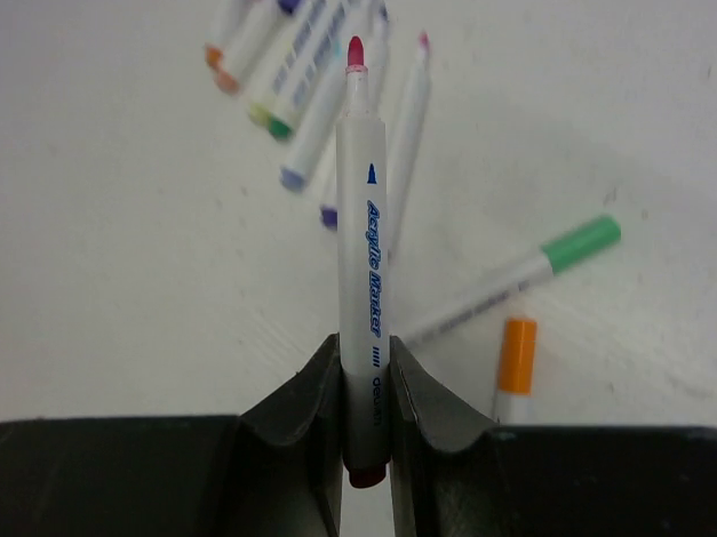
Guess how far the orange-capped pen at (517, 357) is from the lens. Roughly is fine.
I'd estimate 0.18 m.
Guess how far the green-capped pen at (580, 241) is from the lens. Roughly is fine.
I'd estimate 0.18 m.
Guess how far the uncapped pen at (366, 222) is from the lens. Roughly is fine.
I'd estimate 0.11 m.
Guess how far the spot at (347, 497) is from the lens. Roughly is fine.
I'd estimate 0.20 m.
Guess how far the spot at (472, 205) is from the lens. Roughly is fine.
I'd estimate 0.20 m.
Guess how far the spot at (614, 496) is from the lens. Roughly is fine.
I'd estimate 0.03 m.
